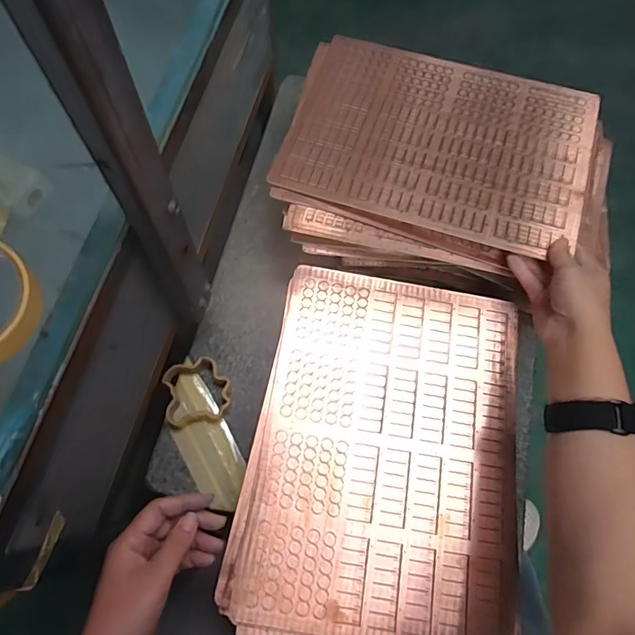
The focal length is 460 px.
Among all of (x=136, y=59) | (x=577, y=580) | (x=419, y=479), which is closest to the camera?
(x=577, y=580)

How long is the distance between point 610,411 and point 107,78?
405 mm

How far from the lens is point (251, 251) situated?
1.974 ft

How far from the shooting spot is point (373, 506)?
0.418 metres

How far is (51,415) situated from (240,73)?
0.410 meters

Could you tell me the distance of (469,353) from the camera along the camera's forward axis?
47.5 cm

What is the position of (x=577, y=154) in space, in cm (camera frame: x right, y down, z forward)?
(28.7, -18.0, 50.8)

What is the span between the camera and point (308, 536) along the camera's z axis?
0.406 m

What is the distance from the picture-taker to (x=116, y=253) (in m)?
0.335

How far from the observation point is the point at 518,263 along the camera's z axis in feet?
1.547

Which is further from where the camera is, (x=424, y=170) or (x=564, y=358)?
(x=424, y=170)

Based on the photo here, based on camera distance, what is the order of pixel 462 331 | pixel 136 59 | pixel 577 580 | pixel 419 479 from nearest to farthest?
pixel 577 580 → pixel 136 59 → pixel 419 479 → pixel 462 331

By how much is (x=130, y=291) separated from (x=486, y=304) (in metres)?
0.352

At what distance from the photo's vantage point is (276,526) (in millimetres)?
408

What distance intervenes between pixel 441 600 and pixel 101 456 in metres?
0.319

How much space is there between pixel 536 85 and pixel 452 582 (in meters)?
0.547

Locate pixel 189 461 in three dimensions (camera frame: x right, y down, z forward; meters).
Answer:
(-0.140, 0.158, 0.503)

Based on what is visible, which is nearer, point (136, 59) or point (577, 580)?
point (577, 580)

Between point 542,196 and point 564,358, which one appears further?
point 542,196

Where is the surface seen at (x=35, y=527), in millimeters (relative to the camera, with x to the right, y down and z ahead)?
(-193, 144, 316)

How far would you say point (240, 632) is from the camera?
38.1 centimetres

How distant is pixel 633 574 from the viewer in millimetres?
297

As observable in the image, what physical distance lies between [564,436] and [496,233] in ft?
0.688
